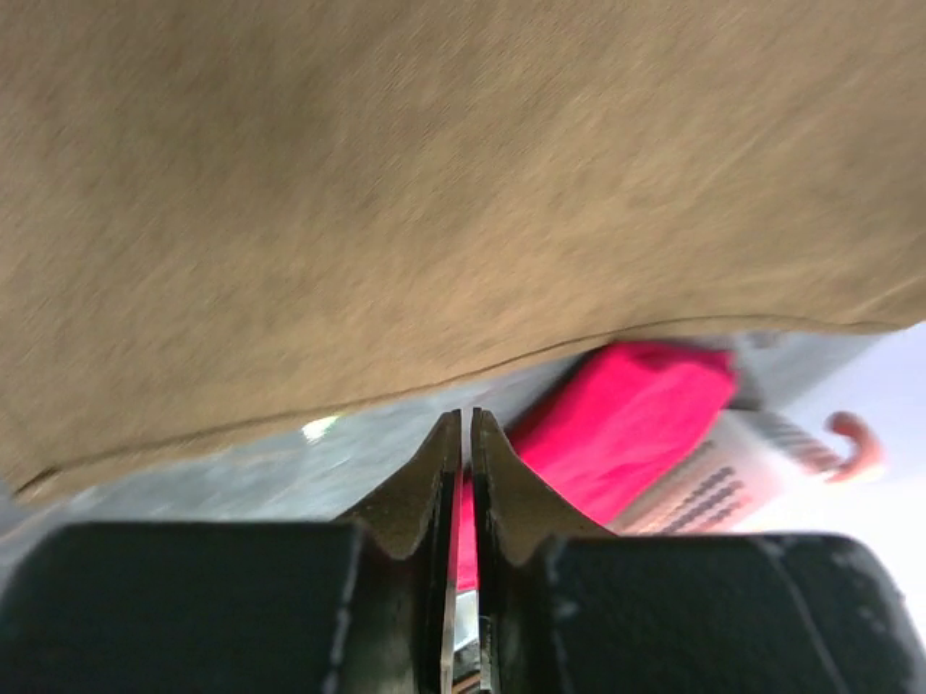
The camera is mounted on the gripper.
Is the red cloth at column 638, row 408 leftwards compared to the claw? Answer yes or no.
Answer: No.
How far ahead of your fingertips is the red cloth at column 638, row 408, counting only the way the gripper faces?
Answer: 9.7 centimetres.
